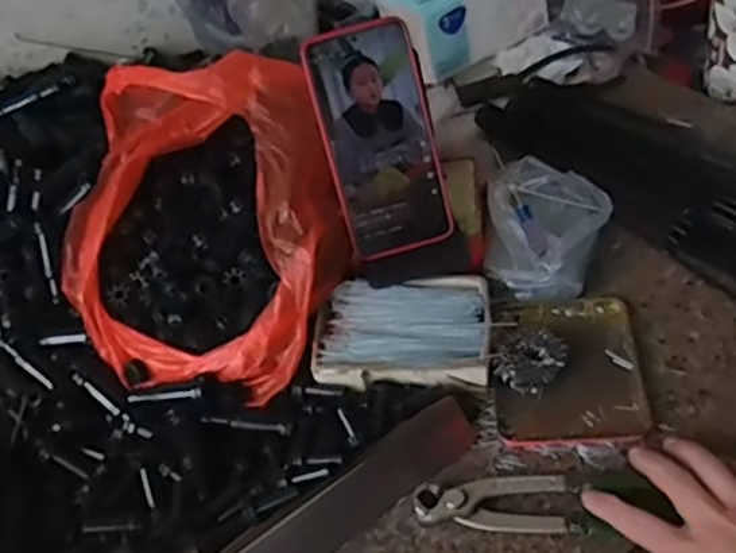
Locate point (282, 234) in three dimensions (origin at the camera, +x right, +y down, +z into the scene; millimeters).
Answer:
(-60, -30, 554)

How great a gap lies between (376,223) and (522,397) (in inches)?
6.44

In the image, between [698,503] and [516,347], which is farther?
[516,347]

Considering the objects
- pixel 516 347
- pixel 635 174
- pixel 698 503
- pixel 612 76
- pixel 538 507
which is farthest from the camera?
pixel 612 76

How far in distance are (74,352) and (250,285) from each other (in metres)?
0.15

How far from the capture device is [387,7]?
30.32 inches

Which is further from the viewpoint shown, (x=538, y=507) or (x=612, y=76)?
(x=612, y=76)

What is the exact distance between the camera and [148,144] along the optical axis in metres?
0.63

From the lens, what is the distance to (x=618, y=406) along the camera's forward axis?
0.54 m

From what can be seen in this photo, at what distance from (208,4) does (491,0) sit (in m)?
0.27

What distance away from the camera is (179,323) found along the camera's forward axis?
58.1 cm

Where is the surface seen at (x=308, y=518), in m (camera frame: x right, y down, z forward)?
(-0.039, 0.158, 0.513)

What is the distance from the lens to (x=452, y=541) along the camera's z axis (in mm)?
497

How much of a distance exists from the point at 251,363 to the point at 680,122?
460 millimetres

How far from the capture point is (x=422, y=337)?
0.57 m

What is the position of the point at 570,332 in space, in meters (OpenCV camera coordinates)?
(0.152, 0.042, 0.591)

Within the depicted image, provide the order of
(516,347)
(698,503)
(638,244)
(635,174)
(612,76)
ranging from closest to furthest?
(698,503) → (516,347) → (638,244) → (635,174) → (612,76)

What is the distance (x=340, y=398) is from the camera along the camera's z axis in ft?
1.83

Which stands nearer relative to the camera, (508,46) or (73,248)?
(73,248)

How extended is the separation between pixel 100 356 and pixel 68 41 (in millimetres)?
355

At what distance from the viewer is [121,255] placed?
0.61 metres

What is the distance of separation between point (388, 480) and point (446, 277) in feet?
0.53

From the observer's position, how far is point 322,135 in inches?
22.39
